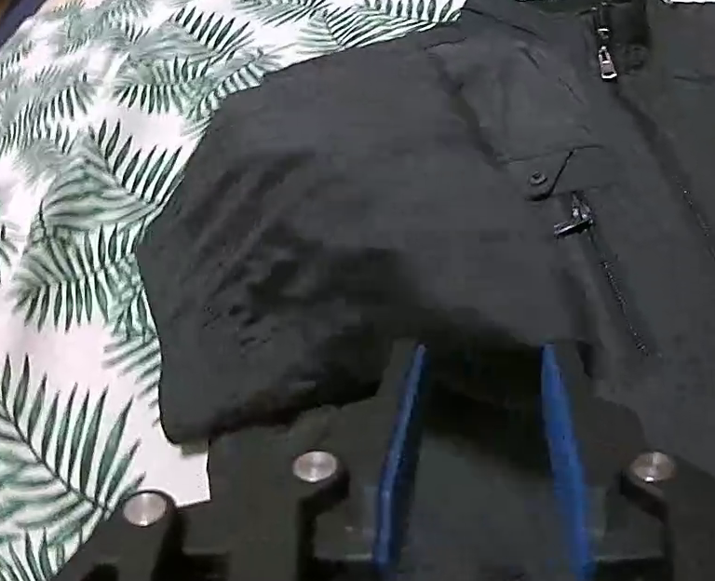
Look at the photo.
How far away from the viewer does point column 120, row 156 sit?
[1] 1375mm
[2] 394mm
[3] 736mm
[2] 394mm
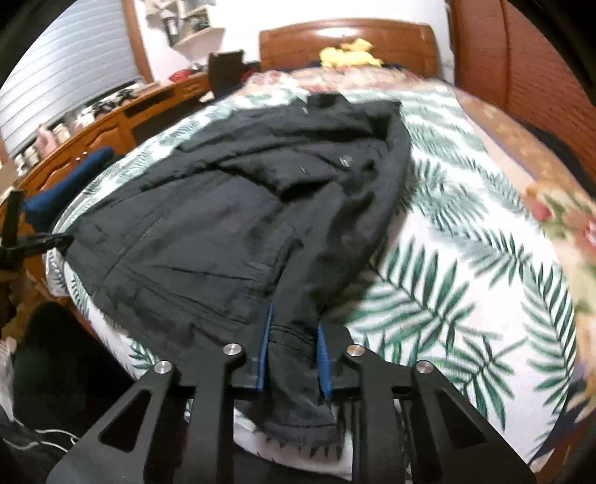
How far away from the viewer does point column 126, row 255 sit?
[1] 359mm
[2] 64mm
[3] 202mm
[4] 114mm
[3] 202mm
